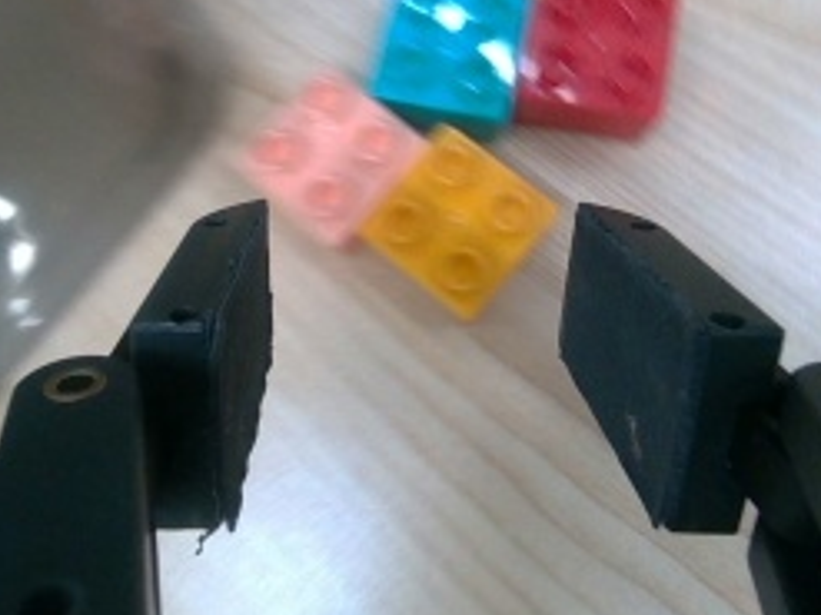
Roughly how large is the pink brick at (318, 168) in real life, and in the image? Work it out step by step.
True size ≈ 3.2 cm
Opposite edges: (283, 211), (375, 101)
Size in pixels = √((375 − 283)² + (211 − 101)²) = 143 px
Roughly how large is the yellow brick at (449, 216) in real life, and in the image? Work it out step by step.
True size ≈ 3.1 cm
Opposite edges: (403, 182), (518, 268)
Size in pixels = √((518 − 403)² + (268 − 182)²) = 144 px
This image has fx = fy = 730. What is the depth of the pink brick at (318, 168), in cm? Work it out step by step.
Distance from the camera = focal length × true size / size in pixels = 730 × 3.2 / 143 = 16.3 cm
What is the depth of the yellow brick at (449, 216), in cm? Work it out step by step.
Distance from the camera = focal length × true size / size in pixels = 730 × 3.1 / 144 = 15.7 cm
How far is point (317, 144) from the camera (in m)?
0.164
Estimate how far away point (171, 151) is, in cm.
19.0
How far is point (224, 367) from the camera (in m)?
0.077
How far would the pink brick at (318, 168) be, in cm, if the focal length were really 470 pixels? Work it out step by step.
Distance from the camera = focal length × true size / size in pixels = 470 × 3.2 / 143 = 10.5 cm
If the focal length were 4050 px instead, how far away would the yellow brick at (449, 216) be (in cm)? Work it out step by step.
Distance from the camera = focal length × true size / size in pixels = 4050 × 3.1 / 144 = 87.2 cm
